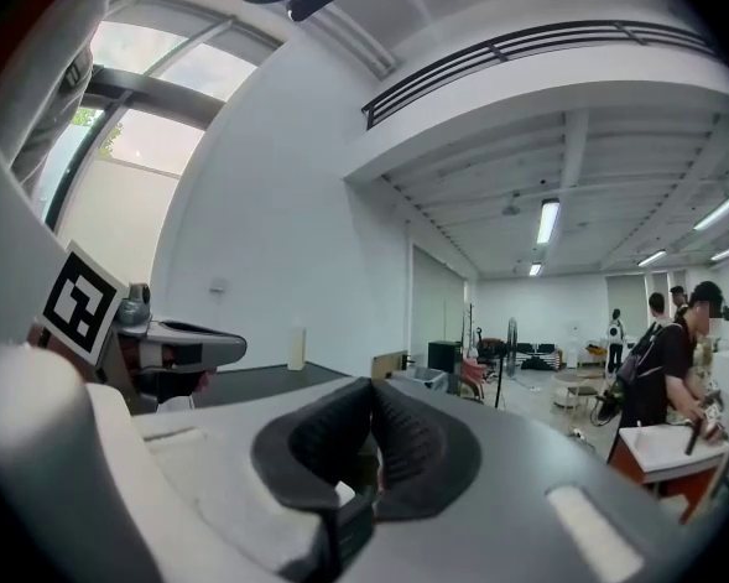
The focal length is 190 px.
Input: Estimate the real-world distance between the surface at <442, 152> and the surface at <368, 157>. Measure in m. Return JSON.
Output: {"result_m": 0.73}
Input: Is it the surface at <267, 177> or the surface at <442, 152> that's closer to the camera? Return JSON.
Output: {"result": "surface at <267, 177>"}
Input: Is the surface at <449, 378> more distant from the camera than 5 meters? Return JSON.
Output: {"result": false}
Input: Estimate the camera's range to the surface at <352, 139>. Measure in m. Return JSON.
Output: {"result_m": 1.72}
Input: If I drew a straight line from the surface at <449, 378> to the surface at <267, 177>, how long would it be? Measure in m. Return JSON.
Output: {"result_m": 2.68}
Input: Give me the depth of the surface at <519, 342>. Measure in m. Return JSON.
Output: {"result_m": 4.24}
